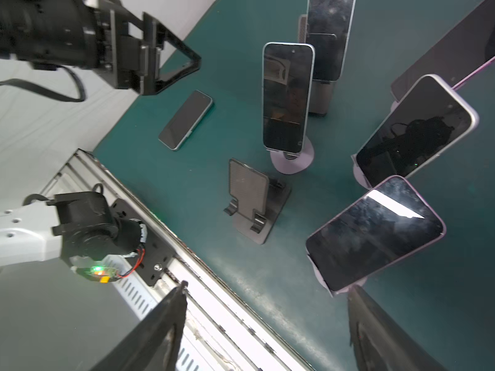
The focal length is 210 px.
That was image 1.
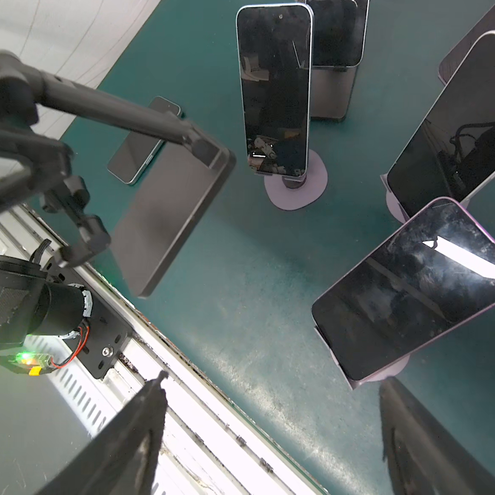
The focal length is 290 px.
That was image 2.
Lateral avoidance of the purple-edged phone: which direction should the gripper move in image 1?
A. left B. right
A
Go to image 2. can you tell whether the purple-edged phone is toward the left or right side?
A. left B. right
B
